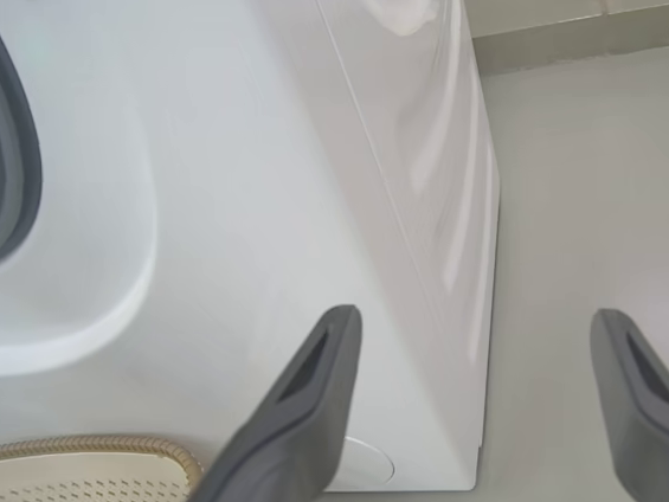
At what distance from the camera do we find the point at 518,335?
1.837 feet

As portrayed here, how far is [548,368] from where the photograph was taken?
51.8 cm

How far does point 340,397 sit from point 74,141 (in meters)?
0.255

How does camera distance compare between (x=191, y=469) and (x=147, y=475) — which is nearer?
(x=191, y=469)

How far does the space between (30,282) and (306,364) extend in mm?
352

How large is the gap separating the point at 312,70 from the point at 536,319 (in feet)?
1.339

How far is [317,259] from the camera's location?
29.3cm

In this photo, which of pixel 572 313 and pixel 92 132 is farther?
pixel 572 313

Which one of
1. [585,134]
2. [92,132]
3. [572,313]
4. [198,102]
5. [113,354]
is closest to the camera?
[198,102]

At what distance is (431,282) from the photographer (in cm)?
38.1

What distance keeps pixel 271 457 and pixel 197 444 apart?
1.370 feet

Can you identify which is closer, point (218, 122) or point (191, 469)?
point (218, 122)

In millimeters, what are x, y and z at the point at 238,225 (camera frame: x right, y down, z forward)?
(-43, -12, 289)

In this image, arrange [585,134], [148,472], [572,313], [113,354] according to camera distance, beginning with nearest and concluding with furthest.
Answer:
[113,354] < [148,472] < [572,313] < [585,134]

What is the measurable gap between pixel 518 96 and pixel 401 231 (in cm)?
65.6

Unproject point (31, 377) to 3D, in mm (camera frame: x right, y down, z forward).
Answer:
(-200, 85, 442)

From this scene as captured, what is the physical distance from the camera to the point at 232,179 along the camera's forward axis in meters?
0.269

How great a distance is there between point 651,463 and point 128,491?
506mm

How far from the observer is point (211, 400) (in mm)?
414

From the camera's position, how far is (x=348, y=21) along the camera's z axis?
285 millimetres

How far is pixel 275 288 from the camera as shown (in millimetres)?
315

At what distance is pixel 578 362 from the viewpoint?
1.673 feet

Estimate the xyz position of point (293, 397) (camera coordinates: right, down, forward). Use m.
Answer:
(-0.005, 0.021, 0.087)
